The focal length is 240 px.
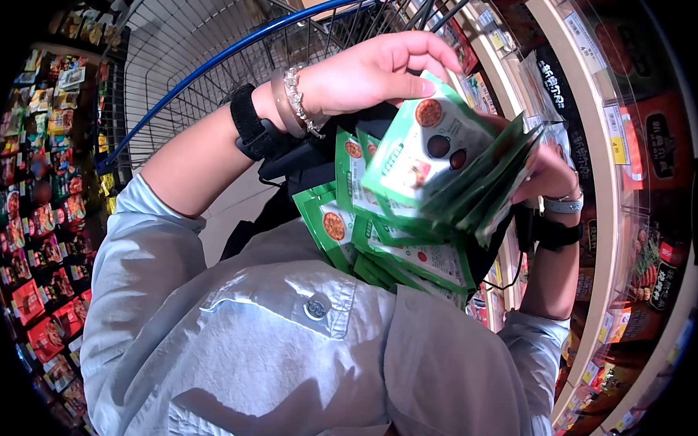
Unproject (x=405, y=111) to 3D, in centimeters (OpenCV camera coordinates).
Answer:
(4.8, -9.0, 18.2)

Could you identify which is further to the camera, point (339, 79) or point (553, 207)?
point (553, 207)

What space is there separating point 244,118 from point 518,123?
0.213 meters

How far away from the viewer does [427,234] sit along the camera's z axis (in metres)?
0.256

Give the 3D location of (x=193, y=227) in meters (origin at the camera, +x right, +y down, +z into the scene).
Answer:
(-0.160, 0.010, 0.206)

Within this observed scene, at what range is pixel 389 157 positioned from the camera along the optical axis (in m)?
0.201

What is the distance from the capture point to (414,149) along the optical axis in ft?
0.643

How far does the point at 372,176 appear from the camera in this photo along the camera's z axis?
0.684 feet

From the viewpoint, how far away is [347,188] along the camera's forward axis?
8.61 inches

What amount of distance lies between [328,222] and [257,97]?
12.4 cm

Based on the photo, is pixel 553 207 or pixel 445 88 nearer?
pixel 445 88

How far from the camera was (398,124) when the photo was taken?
187 millimetres

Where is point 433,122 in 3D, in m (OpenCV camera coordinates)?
(0.072, -0.081, 0.182)

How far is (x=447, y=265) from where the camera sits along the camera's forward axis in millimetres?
239

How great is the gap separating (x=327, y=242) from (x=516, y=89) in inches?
17.85

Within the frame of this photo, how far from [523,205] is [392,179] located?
0.209 metres

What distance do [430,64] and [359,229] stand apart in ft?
0.524

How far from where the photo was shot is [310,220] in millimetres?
197

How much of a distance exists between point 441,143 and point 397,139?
4.2 cm

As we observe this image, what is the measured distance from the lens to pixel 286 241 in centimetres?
27.5
